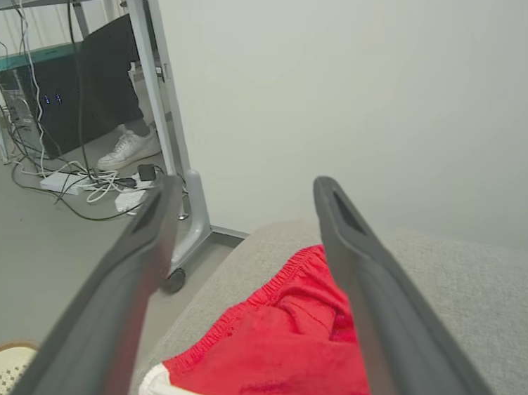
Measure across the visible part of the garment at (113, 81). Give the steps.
Real size ≈ 45.1 cm
Edges: (102, 27), (122, 123)
Apparent size = sqrt((122 - 102)^2 + (123 - 27)^2) = 98 px
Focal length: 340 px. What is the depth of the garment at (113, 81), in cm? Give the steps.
Depth = focal length * real size / apparent size = 340 * 45.1 / 98 = 156.5 cm
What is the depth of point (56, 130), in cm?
170.8
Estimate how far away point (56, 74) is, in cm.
166.7
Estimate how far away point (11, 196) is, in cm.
147.0
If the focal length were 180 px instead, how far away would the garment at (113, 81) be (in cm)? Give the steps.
Depth = focal length * real size / apparent size = 180 * 45.1 / 98 = 82.8 cm
